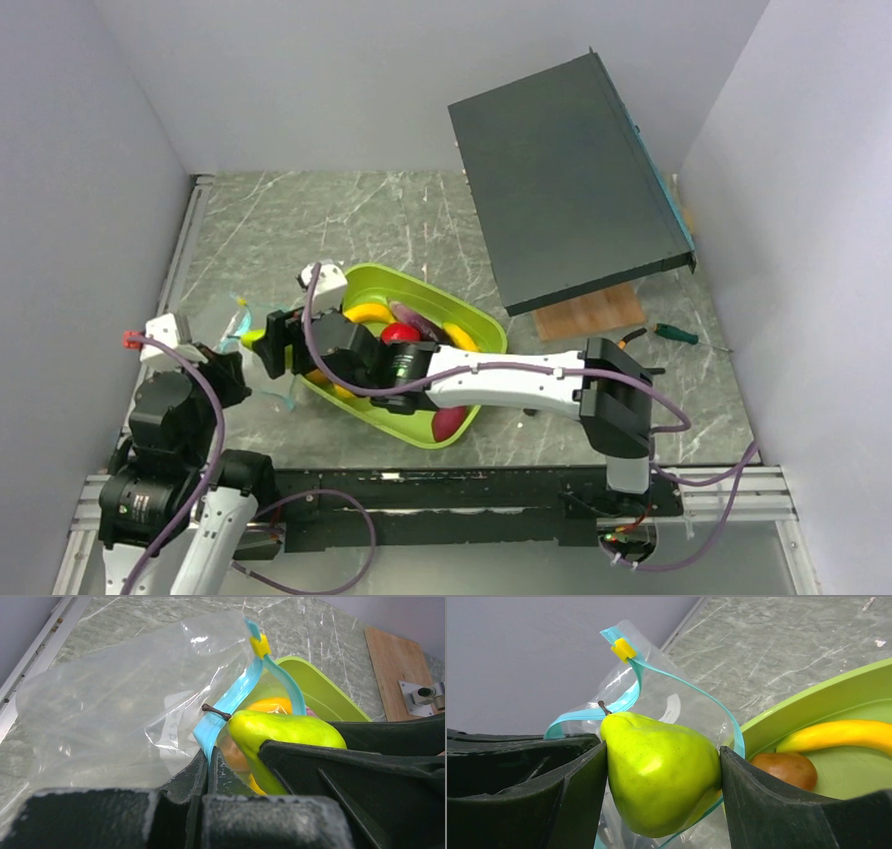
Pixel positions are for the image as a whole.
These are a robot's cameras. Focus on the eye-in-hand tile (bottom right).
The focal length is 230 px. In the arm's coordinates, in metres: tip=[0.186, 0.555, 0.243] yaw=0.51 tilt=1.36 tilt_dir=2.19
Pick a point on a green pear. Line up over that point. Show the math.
Green pear: pixel (659, 773)
Going straight down, the gripper lands at: (664, 750)
Offset right in the image: about 0.015 m (as if seen from straight overhead; perspective puts the point's pixel left of the landing spot)
Offset up in the image: about -0.023 m
Image right, in the arm's axes = (cos(yaw), sin(yaw)) = (cos(0.51), sin(0.51)) = (0.873, 0.488)
Image up, in the arm's axes = (-sin(yaw), cos(yaw)) = (-0.488, 0.873)
Move = offset right * image right + offset up * image up = 0.015 * (0.873, 0.488) + (-0.023) * (-0.488, 0.873) = (0.024, -0.013) m
New position = tip + move = (0.186, 0.555) + (0.024, -0.013) = (0.210, 0.542) m
Distance to move = sqrt(0.024^2 + (-0.013)^2) = 0.027 m
Lined up to begin with (within 0.02 m)? 0.027 >= 0.02, so no
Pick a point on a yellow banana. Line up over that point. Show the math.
Yellow banana: pixel (846, 734)
Going straight down, the gripper lands at: (664, 750)
Offset right in the image: about 0.139 m
Offset up in the image: about 0.055 m
Image right, in the arm's axes = (cos(yaw), sin(yaw)) = (cos(0.51), sin(0.51)) = (0.873, 0.488)
Image up, in the arm's axes = (-sin(yaw), cos(yaw)) = (-0.488, 0.873)
Move = offset right * image right + offset up * image up = 0.139 * (0.873, 0.488) + 0.055 * (-0.488, 0.873) = (0.095, 0.116) m
New position = tip + move = (0.186, 0.555) + (0.095, 0.116) = (0.281, 0.671) m
Distance to move = sqrt(0.095^2 + 0.116^2) = 0.150 m
Lined up to begin with (within 0.02 m)? 0.150 >= 0.02, so no
